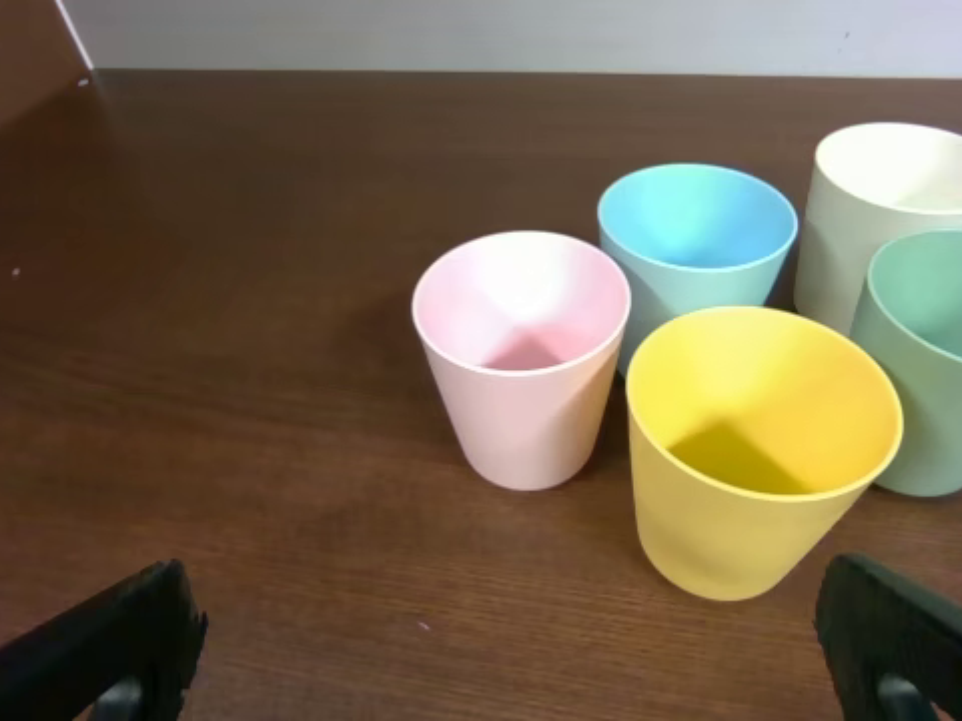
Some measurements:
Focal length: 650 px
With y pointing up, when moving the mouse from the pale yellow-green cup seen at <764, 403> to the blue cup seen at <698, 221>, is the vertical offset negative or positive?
positive
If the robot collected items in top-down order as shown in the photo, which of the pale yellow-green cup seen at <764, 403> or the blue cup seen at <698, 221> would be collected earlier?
the blue cup
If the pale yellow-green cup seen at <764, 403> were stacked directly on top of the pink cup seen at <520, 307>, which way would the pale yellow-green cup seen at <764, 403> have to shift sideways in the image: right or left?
left
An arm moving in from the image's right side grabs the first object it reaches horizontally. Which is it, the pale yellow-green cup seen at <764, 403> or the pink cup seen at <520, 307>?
the pale yellow-green cup
